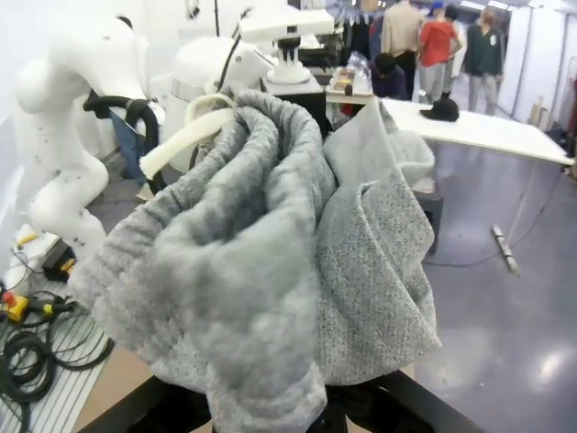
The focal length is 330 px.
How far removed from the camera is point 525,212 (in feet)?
8.091

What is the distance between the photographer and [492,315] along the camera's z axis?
1645mm

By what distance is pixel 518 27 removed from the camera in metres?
4.372

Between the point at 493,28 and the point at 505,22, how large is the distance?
244.2 centimetres

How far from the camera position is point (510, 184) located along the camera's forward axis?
288.5cm

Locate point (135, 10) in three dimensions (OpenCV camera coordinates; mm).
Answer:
(-1836, -2503, 3183)

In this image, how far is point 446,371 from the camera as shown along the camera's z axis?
139.5 cm

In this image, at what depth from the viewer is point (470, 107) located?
3.845 m

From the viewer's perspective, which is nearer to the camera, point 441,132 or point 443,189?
point 441,132

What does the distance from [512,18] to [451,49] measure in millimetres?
3327

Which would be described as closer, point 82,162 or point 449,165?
point 82,162

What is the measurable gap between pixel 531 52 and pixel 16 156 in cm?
669.8

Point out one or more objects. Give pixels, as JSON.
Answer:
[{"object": "pale drawstring", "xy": [181, 138]}, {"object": "pants", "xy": [269, 246]}]

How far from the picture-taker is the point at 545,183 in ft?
9.516

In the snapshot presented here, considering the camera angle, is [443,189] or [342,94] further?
[443,189]

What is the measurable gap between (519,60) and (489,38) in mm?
2255

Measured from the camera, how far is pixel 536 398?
3.789 ft

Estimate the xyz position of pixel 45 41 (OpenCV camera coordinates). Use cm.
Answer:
(-219.8, -161.3, 213.9)
